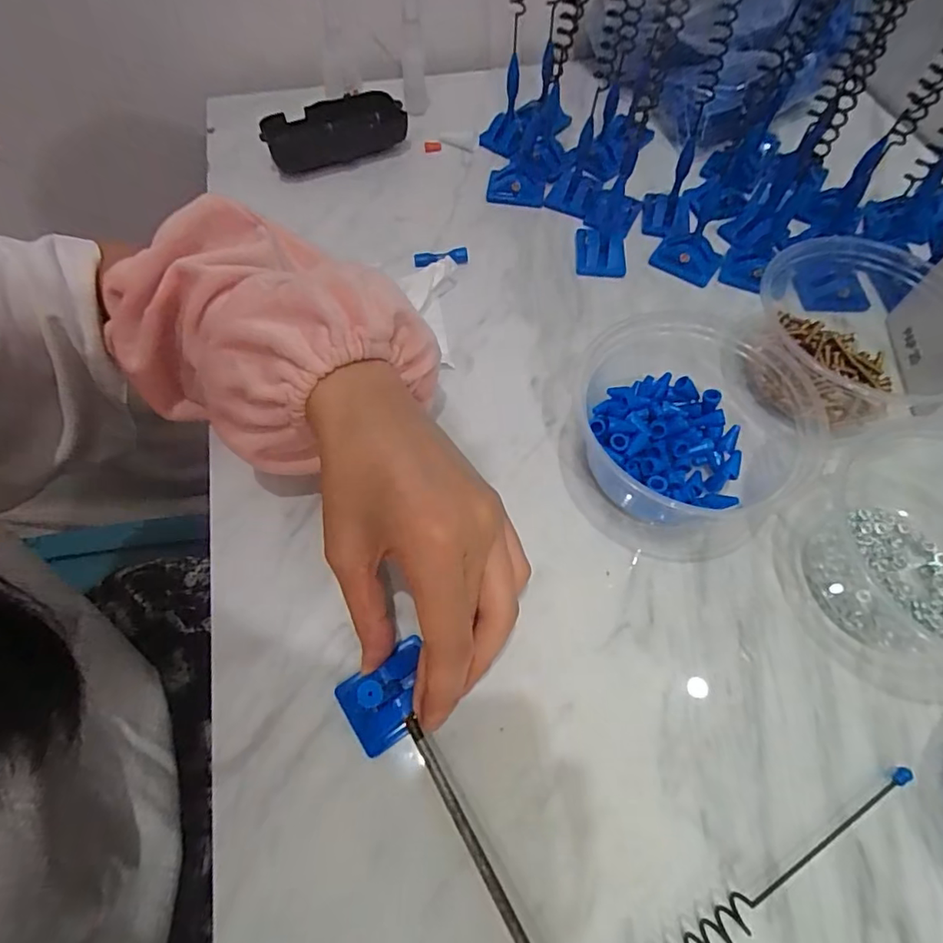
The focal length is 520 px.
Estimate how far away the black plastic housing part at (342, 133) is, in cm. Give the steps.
Edge pixels: (268, 148), (408, 115)
Physical size ≈ 11.5 cm
Apparent size = √((408 − 268)² + (148 − 115)²) = 144 px
Depth = focal length × physical size ÷ apparent size = 520 × 11.5 ÷ 144 = 41.5 cm
